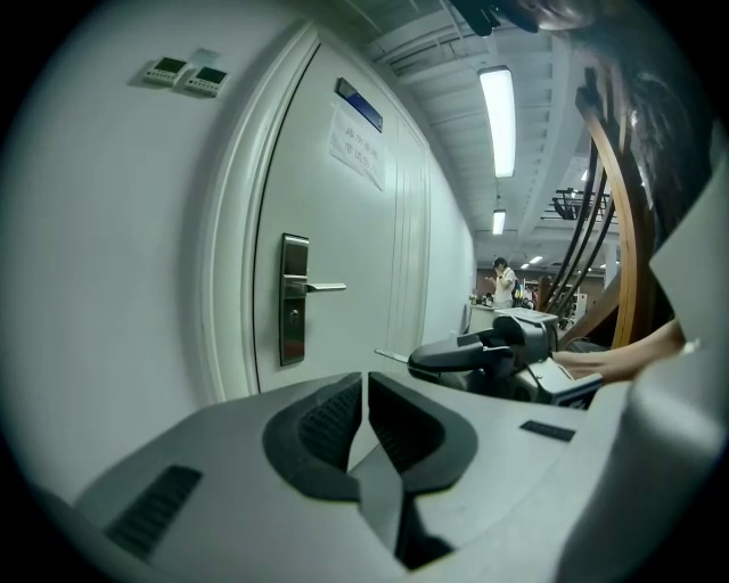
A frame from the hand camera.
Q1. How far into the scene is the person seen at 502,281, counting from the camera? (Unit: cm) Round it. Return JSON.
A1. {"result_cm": 239}

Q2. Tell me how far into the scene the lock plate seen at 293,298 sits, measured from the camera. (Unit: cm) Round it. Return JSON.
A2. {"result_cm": 40}

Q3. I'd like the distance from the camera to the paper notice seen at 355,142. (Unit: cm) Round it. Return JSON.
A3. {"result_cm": 51}

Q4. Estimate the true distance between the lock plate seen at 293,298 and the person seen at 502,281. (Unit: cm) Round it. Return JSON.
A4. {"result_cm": 315}

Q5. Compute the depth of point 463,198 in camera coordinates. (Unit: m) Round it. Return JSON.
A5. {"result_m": 2.25}

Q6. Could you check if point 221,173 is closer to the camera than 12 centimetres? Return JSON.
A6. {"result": false}

